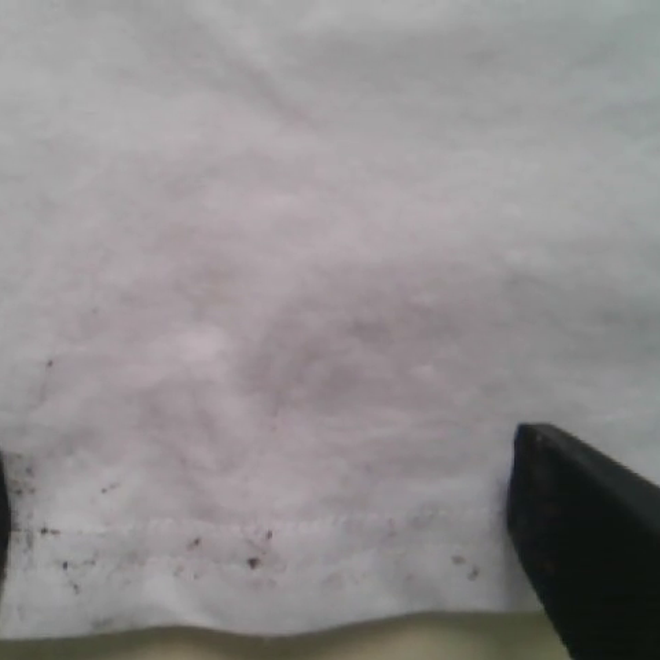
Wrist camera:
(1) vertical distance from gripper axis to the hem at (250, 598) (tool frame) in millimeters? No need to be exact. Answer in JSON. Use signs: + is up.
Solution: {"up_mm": -20}
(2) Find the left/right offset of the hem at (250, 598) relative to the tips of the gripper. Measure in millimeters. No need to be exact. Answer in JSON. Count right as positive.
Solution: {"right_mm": -1}
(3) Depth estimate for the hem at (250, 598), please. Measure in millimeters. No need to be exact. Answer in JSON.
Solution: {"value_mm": 120}
